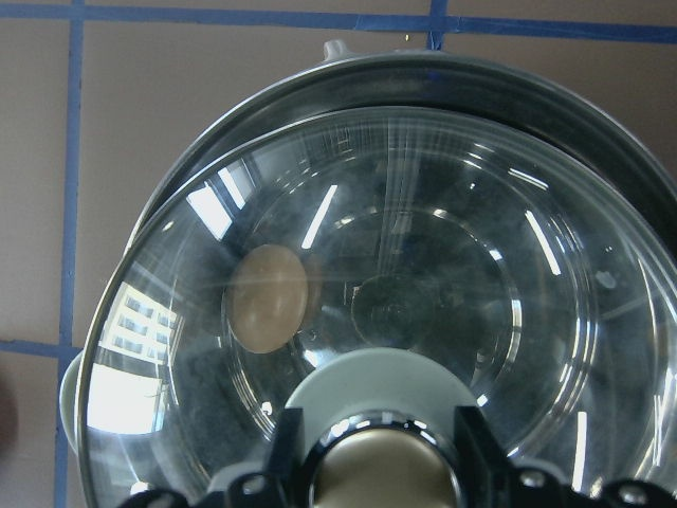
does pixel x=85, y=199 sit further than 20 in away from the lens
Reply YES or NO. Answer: NO
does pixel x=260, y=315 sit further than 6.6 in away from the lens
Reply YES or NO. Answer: YES
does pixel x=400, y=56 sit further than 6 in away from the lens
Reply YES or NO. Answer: YES
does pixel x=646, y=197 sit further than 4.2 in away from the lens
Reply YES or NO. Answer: YES
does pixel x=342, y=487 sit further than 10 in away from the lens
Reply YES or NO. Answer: NO
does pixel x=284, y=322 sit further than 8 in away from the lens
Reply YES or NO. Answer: YES
